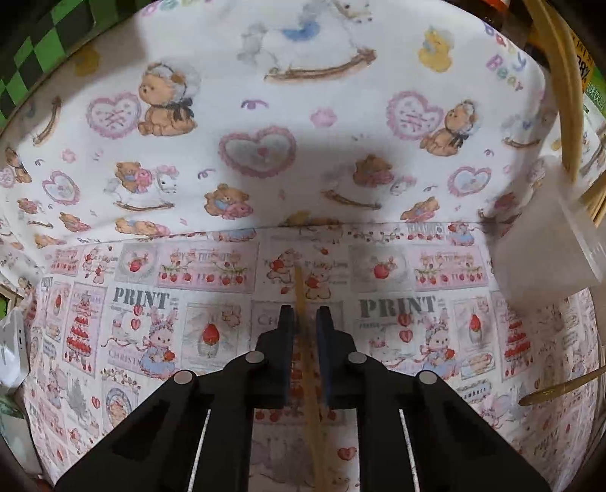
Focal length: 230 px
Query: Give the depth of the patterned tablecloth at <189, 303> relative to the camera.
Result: Looks like 5.2 in.
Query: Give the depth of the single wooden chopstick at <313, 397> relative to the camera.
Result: Looks like 4.3 in.
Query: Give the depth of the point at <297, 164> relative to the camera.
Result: Looks like 4.3 in.
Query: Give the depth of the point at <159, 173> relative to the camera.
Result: Looks like 4.0 in.
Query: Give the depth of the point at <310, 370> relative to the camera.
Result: Looks like 4.5 in.
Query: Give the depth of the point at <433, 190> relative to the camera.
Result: Looks like 5.1 in.
